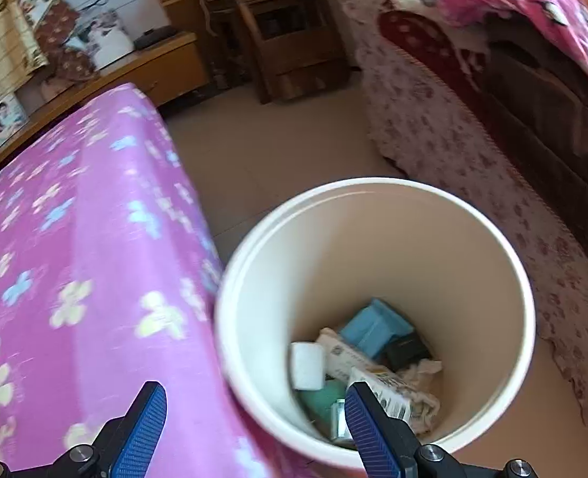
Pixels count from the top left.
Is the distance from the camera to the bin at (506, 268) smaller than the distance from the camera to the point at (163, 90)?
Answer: Yes
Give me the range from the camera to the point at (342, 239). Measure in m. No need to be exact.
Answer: Approximately 0.37 metres.
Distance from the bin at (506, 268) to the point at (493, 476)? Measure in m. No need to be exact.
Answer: Around 0.23 metres, point to point.
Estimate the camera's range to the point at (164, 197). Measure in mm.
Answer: Its depth is about 331 millimetres.
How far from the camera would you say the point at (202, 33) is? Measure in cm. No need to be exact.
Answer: The point at (202, 33) sits about 136 centimetres away.
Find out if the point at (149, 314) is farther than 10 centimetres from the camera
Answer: Yes
